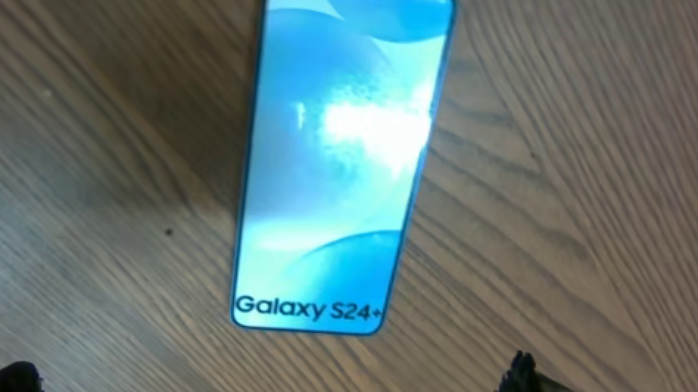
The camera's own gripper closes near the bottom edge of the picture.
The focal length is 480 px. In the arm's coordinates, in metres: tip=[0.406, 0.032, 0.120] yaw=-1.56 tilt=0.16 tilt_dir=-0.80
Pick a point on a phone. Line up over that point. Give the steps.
Phone: at (357, 27)
Where the gripper would land: (245, 205)
Gap right in the picture ≈ 0.043 m
Gap up in the picture ≈ 0.073 m
Picture right, in the arm's axes = (cos(yaw), sin(yaw)) = (cos(-1.56), sin(-1.56)) = (0.011, -1.000)
Picture up, in the arm's axes = (-sin(yaw), cos(yaw)) = (1.000, 0.011)
Move = gap right × picture right + gap up × picture up = 0.043 × (0.011, -1.000) + 0.073 × (1.000, 0.011) = (0.073, -0.042) m
Target = tip + move = (0.406, 0.032) + (0.073, -0.042) = (0.479, -0.010) m
Distance to move = √(0.073² + (-0.042)²) = 0.084 m
Lined up before moving (within 0.02 m)? 0.084 ≥ 0.02, so no
